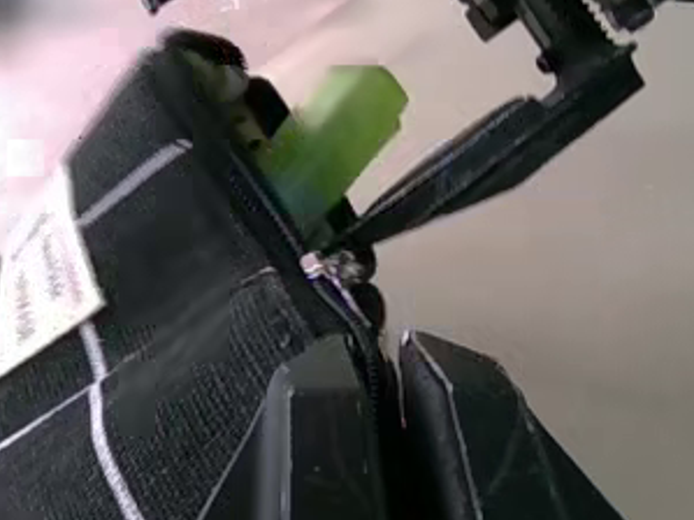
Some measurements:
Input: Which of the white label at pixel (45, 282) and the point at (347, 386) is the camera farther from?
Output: Probably the white label at pixel (45, 282).
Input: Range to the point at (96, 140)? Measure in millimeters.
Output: The point at (96, 140) sits about 182 mm away.
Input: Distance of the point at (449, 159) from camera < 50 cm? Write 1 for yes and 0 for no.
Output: 1
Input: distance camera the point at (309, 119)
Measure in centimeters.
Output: Its depth is about 19 cm.
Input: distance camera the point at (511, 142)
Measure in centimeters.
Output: 21 cm.
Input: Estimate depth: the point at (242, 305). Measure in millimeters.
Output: Estimated at 130 mm.
